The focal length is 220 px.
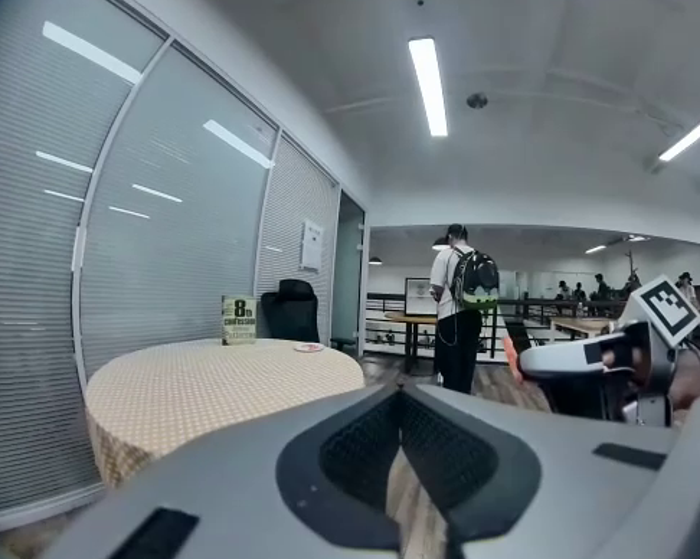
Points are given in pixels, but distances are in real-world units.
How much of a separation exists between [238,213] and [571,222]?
3.962 meters

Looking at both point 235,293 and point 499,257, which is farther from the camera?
point 499,257

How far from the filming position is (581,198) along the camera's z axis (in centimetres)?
198.2

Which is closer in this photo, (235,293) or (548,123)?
(235,293)

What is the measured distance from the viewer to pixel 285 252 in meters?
1.891

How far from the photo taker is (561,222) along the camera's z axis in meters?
2.170

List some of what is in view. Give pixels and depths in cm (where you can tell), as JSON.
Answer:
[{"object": "plate", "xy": [307, 346], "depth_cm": 112.2}, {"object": "small sign card", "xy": [236, 319], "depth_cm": 109.6}, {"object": "backpack", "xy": [474, 274]}]

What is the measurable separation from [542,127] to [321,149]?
9.624ft

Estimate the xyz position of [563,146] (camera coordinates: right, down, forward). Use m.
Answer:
(3.025, -2.022, 1.940)

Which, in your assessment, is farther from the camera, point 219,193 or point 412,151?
point 412,151

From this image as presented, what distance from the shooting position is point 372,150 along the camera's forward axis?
3.189 metres

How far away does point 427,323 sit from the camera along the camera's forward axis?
2.297 metres

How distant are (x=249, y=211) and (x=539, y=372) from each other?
1744 millimetres

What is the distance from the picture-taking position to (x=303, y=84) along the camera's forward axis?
176.3 cm

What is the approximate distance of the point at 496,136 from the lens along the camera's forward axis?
2.337m

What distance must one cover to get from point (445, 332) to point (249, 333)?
4.983 ft

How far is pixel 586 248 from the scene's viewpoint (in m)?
2.804

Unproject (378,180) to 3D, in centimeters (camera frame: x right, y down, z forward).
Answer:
(43.4, -166.4, 345.4)
